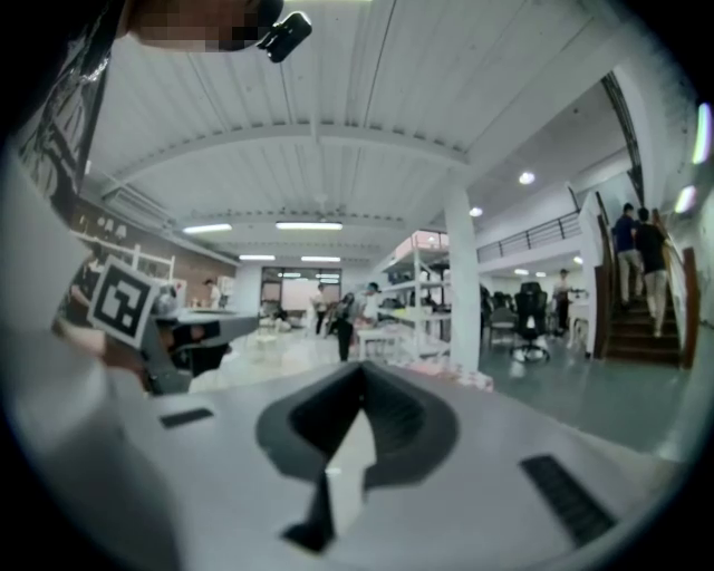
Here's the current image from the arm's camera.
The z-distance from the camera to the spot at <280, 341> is 164 inches.
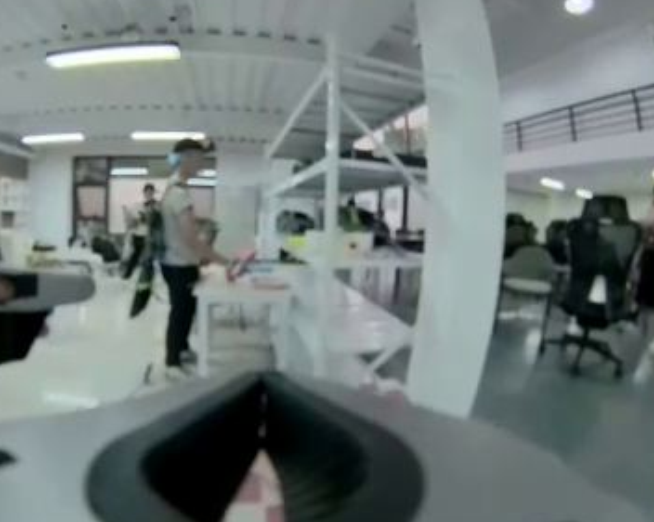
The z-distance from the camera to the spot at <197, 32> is 72 inches.
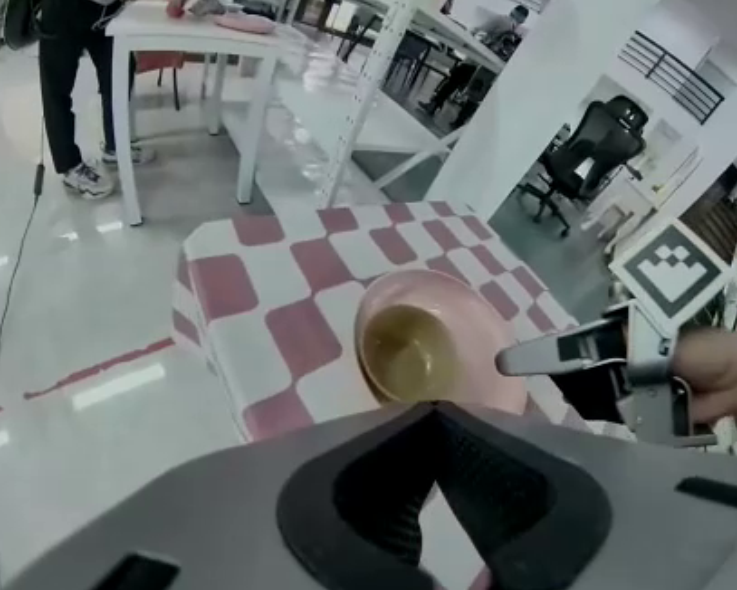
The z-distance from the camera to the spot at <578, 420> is 14 inches.
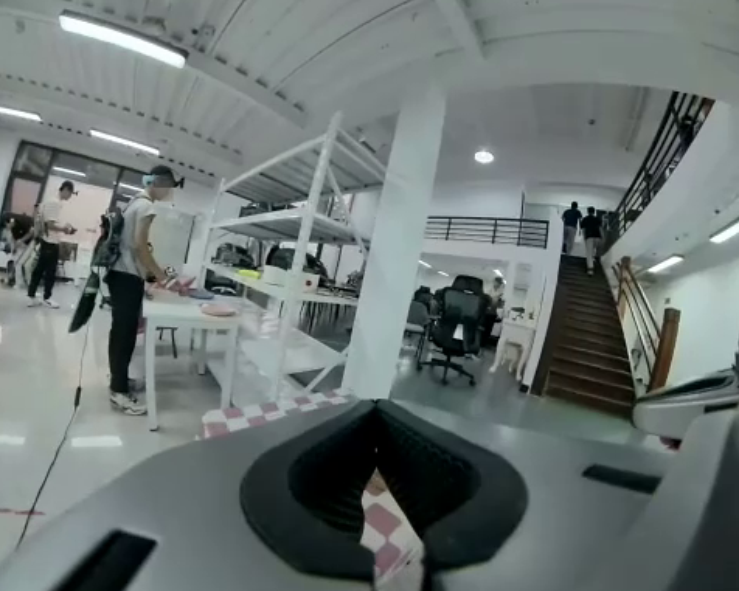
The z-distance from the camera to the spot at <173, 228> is 150 inches.
